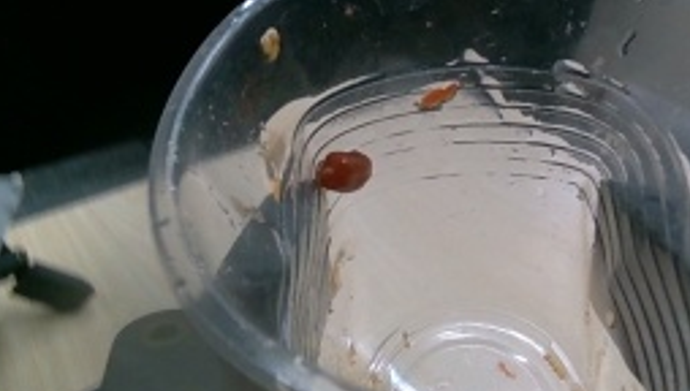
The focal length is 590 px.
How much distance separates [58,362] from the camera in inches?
14.84

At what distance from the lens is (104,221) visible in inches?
18.84

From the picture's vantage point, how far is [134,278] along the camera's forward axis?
42.9 centimetres

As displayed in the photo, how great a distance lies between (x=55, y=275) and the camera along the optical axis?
15.28 inches

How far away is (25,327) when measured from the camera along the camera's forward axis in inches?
15.63

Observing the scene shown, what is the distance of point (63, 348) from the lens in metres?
0.385
